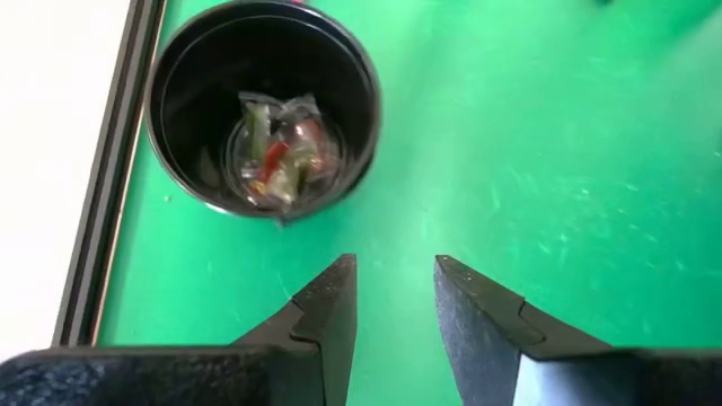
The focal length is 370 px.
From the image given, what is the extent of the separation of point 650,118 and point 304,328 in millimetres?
457

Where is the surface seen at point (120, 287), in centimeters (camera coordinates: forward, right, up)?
(30.9, -20.8, -6.9)

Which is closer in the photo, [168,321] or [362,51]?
[362,51]

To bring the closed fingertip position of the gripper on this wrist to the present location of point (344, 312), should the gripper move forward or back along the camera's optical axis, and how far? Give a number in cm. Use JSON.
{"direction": "back", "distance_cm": 3.4}

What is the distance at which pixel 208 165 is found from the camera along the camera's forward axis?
11.39 inches

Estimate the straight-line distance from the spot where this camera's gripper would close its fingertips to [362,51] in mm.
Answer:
176

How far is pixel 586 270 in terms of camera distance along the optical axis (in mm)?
347

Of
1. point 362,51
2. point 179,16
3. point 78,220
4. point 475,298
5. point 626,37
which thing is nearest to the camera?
point 475,298

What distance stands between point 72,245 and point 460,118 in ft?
1.190

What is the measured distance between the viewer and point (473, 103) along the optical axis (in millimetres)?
364

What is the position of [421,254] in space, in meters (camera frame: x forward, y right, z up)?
(0.336, 0.052, -0.044)

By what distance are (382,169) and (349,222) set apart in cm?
6.0

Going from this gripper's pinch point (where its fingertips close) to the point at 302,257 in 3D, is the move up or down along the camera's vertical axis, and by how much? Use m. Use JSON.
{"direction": "down", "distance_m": 0.027}

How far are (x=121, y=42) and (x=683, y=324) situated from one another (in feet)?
1.928

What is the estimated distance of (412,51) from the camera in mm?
367

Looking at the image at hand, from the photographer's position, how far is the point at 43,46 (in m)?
0.331

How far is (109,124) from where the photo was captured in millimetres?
317

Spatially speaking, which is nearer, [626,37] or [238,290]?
[238,290]

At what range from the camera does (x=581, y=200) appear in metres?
0.358

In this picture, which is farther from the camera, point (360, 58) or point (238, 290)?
point (238, 290)

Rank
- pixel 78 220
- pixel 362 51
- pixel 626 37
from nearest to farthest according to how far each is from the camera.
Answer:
1. pixel 362 51
2. pixel 78 220
3. pixel 626 37

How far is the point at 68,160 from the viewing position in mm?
316

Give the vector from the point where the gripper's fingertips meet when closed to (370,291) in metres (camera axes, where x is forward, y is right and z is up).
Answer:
(0.217, -0.004, -0.057)

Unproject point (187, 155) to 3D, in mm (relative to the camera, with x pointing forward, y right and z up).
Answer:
(254, -123, 36)

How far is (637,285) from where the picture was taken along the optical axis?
349 mm

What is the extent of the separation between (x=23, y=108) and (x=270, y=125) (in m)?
0.222

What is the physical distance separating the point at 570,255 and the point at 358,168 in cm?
24.6
